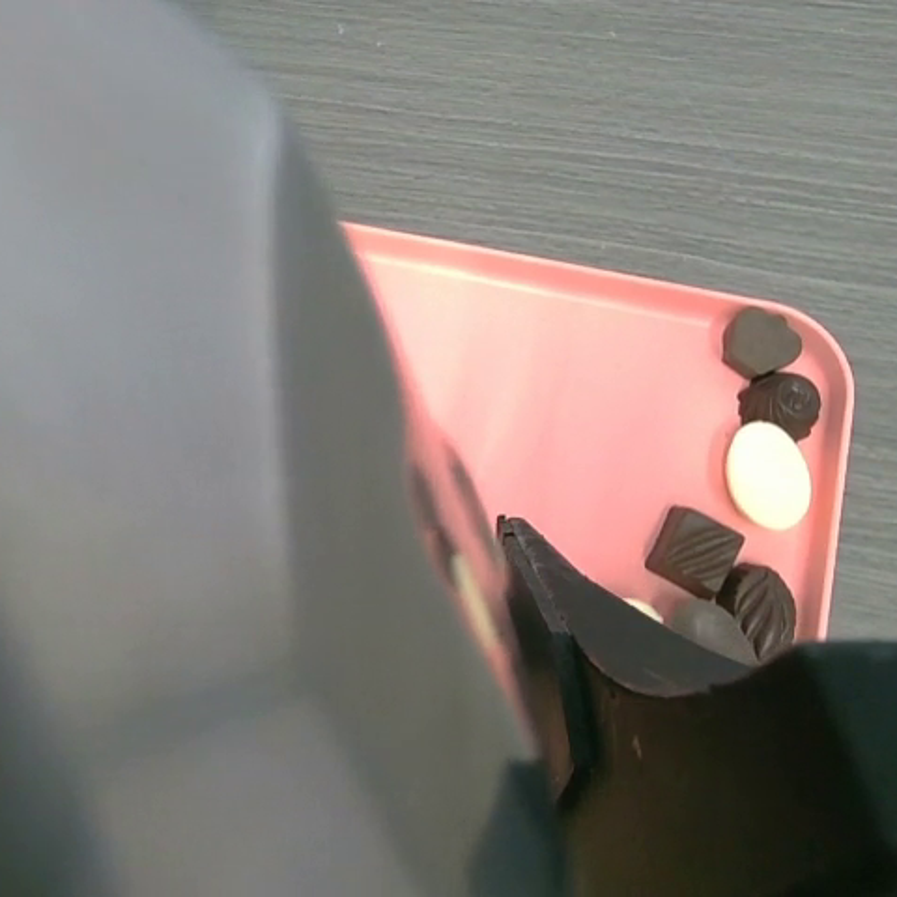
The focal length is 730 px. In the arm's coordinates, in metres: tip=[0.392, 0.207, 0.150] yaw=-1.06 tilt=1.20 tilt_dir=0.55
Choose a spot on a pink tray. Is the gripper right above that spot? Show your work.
Pink tray: at (580, 387)
Where the gripper would land: (450, 606)
Gap right in the image ≈ 0.052 m
Gap up in the image ≈ 0.084 m
Image right, in the arm's axes = (cos(yaw), sin(yaw)) = (cos(-1.06), sin(-1.06)) = (0.489, -0.872)
Image up, in the arm's axes = (-sin(yaw), cos(yaw)) = (0.872, 0.489)
Move = gap right × image right + gap up × image up = 0.052 × (0.489, -0.872) + 0.084 × (0.872, 0.489) = (0.099, -0.004) m
New position = tip + move = (0.392, 0.207) + (0.099, -0.004) = (0.491, 0.203) m
Length of the move = √(0.099² + (-0.004)²) = 0.099 m
Lined up (within 0.02 m)? 0.099 ≥ 0.02, so no
